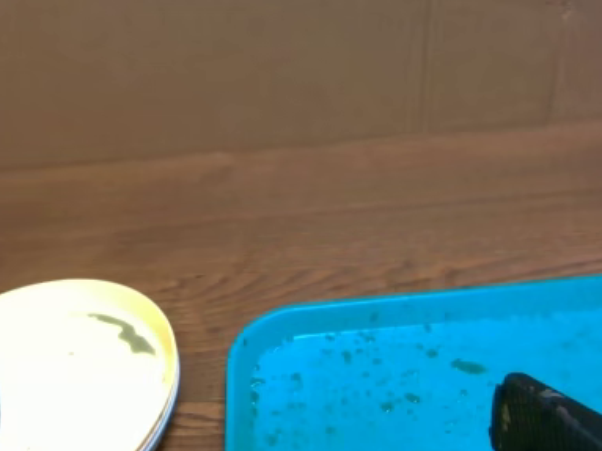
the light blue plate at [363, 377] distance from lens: 300 mm.
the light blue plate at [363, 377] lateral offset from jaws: Right: 70 mm.
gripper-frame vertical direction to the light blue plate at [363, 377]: Down.
